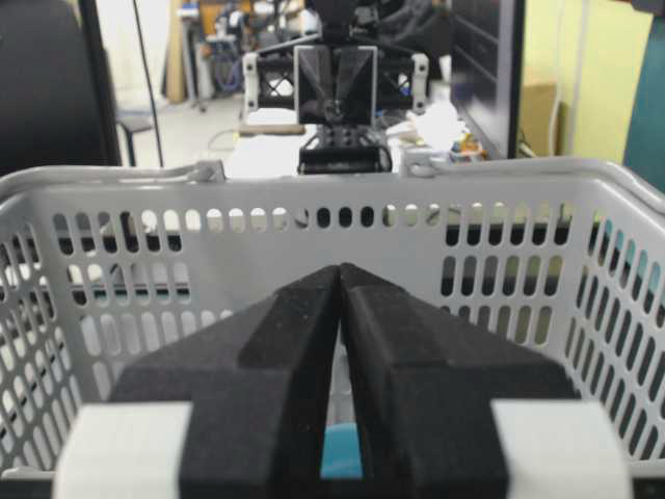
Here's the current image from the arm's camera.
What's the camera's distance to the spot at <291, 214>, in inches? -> Roughly 16.2 inches from the viewpoint.
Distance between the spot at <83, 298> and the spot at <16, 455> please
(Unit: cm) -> Around 11.3 centimeters.
